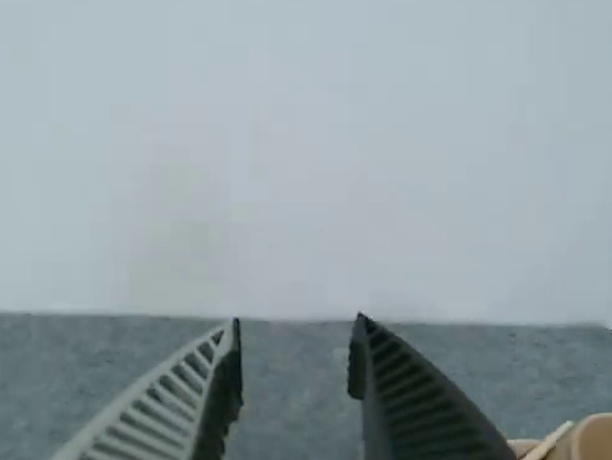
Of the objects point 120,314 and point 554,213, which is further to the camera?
point 554,213

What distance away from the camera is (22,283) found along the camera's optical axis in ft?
1.443

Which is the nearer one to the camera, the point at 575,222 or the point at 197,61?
the point at 197,61

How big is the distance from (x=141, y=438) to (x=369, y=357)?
0.048m

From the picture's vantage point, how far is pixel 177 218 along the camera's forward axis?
1.445 feet

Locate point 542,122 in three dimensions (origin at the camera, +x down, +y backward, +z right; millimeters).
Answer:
(-89, -476, 195)

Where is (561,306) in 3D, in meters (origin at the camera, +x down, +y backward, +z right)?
(0.086, -0.639, 0.286)

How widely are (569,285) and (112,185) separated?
485 mm

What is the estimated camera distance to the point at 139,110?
1.250 ft

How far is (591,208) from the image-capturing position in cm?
55.4

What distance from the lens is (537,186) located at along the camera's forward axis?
1.700ft

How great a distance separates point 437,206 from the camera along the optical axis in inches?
19.78

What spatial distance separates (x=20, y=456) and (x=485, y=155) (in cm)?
41.3

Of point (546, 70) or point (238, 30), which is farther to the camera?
point (546, 70)

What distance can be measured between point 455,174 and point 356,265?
0.120 meters

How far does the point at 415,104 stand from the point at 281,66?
0.112 metres

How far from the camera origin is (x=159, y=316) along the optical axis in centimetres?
48.2

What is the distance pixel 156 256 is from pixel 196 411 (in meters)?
0.376

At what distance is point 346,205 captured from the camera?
0.475 metres

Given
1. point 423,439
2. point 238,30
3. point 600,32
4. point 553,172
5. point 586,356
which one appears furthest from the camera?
point 586,356

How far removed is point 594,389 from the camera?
0.631m

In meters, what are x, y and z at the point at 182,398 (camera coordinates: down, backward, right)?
(0.031, -0.101, -0.022)

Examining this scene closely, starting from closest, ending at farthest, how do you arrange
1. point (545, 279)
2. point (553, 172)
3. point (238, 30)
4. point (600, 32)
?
1. point (238, 30)
2. point (600, 32)
3. point (553, 172)
4. point (545, 279)
